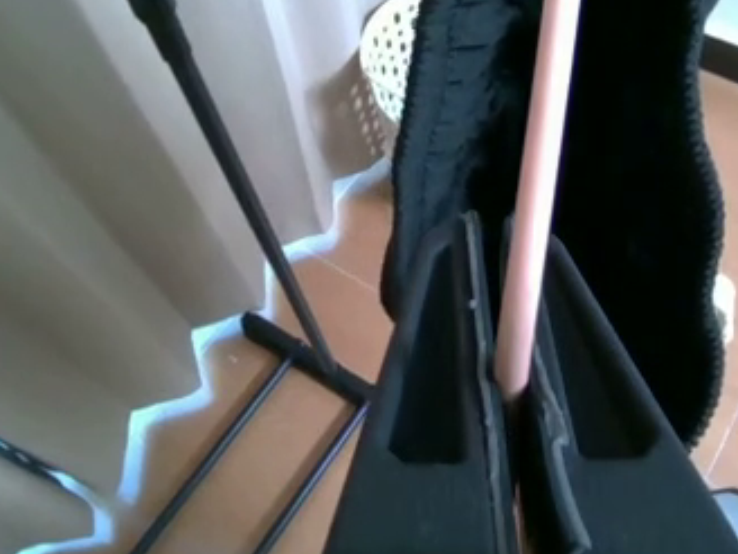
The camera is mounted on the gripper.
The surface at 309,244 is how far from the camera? About 141.3 cm.
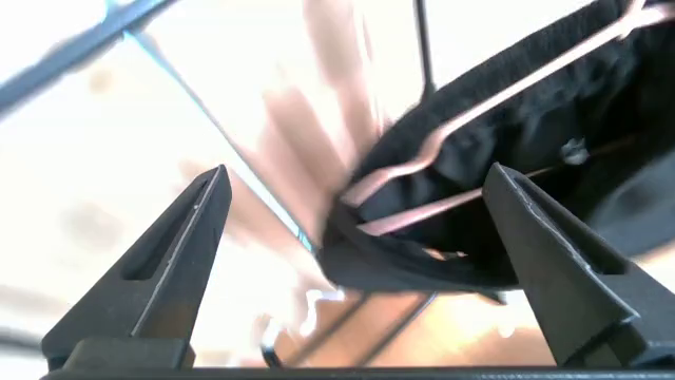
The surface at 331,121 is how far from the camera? About 86.9 cm.
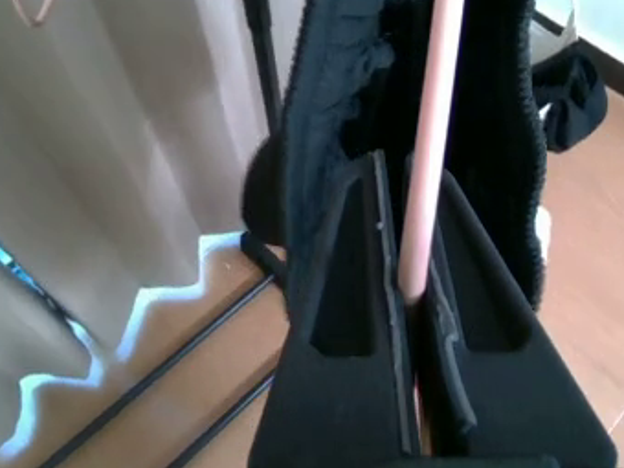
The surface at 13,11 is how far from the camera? About 67.7 cm.
